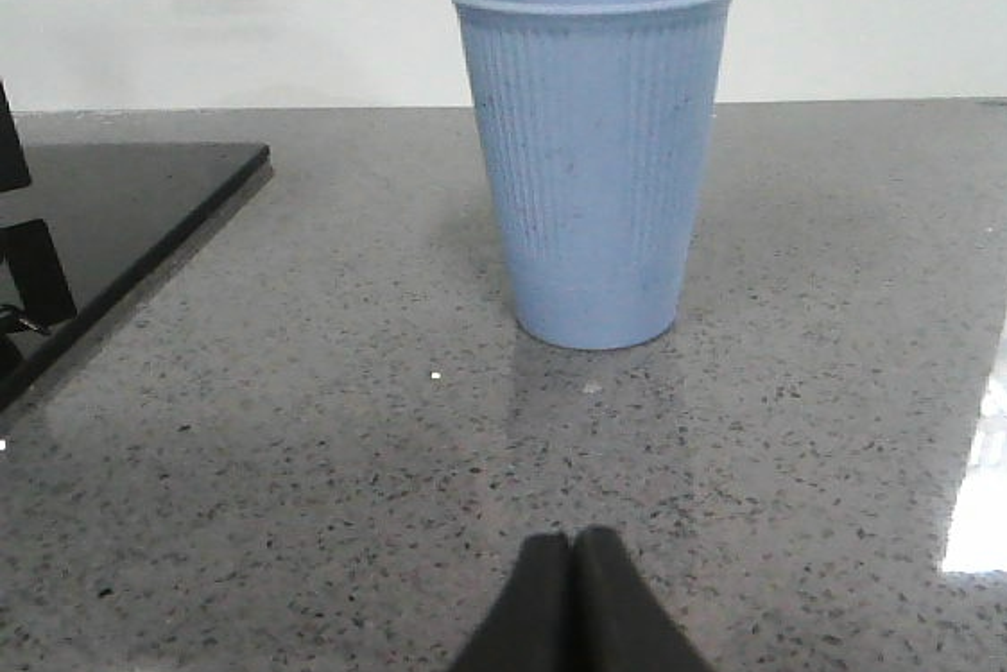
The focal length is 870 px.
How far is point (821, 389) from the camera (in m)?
0.265
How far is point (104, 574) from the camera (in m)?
0.202
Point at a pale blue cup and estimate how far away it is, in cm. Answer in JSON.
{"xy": [592, 146], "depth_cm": 24.2}
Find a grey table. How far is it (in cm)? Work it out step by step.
Position in the image: (807, 396)
Endpoints: (13, 454), (966, 454)
Size in the image = 966 - 13 = 953 px
Physical size ~ 25.9 cm
Distance = focal length * physical size / size in the image = 870 * 25.9 / 953 = 23.6 cm
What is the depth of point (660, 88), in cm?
23.7
